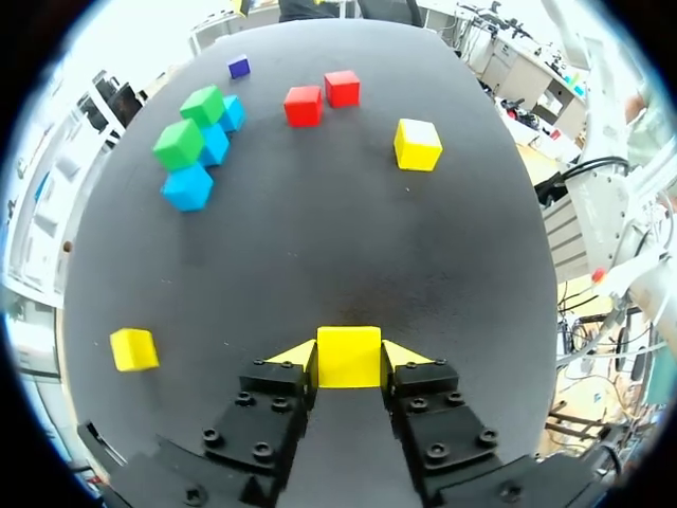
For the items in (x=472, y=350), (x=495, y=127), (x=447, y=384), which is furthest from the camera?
(x=495, y=127)

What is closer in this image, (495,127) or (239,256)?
(239,256)

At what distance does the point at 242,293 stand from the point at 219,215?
0.069m

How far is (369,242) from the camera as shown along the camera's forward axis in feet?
0.498

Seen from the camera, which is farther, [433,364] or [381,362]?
[381,362]

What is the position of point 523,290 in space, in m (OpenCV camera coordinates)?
(0.147, 0.027, 0.144)

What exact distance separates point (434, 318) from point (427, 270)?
33 millimetres

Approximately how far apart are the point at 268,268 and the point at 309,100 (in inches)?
5.81

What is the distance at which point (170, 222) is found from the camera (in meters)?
0.154

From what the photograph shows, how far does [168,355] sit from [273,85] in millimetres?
321

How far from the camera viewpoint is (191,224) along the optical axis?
0.154m

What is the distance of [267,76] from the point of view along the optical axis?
224mm

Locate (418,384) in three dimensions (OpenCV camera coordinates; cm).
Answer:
(2.3, 4.2, 6.3)

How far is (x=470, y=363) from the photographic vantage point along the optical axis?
128 millimetres

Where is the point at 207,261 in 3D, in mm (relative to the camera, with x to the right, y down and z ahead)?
(-107, 2, 145)

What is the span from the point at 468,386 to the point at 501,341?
0.044m

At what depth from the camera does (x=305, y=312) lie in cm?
13.7

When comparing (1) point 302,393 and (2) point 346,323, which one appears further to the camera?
(2) point 346,323

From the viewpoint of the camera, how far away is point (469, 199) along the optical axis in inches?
6.55

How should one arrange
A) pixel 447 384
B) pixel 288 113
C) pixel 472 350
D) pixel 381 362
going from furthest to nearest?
pixel 288 113 → pixel 472 350 → pixel 381 362 → pixel 447 384

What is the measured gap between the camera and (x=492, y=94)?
113.3 centimetres

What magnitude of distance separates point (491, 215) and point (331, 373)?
17.5 centimetres

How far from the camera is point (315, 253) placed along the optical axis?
0.488ft
